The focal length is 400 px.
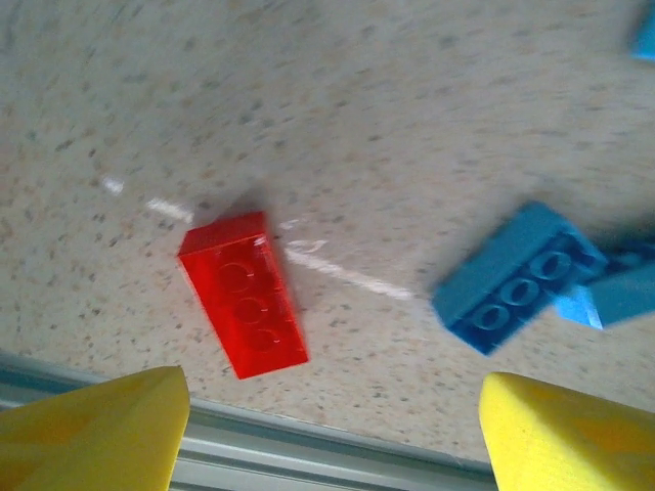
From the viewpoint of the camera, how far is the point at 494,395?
3.36 inches

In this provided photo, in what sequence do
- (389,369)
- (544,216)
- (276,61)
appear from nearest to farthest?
(276,61) < (544,216) < (389,369)

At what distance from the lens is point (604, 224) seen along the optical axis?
179 mm

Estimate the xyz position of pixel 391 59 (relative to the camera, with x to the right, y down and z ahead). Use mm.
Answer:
(22, -64, 136)

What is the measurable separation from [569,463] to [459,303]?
10.8 cm

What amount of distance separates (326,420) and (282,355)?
0.081m

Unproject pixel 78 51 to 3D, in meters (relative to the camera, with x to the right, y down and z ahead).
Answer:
(-0.079, -0.061, 0.124)

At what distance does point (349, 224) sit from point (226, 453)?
0.157m

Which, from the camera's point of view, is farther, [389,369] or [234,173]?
[389,369]

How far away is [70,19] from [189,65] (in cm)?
3.6

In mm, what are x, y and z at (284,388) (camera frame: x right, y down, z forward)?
(-22, 74, 206)

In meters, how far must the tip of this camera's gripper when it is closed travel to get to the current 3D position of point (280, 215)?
0.083

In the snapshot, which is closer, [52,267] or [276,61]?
[276,61]

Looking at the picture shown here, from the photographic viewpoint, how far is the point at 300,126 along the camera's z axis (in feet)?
0.470

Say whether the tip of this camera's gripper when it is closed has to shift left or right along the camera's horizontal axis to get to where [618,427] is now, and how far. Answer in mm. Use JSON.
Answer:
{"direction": "right", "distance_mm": 49}

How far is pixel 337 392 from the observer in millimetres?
212

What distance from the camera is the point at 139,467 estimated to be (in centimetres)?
7.3

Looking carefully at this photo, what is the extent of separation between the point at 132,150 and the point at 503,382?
0.136 m

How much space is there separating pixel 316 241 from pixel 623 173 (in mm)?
134

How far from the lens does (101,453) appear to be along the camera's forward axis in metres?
0.061

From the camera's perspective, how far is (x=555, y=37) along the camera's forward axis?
0.454 feet

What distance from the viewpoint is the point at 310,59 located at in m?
0.133

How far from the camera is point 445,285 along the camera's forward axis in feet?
0.586

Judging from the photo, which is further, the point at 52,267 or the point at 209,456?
the point at 209,456

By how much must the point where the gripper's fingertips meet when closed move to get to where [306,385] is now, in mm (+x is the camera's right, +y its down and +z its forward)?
(-12, 39, 113)

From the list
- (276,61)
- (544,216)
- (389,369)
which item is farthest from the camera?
(389,369)

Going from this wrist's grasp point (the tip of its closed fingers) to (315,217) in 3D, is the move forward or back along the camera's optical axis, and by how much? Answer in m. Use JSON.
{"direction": "forward", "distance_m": 0.068}
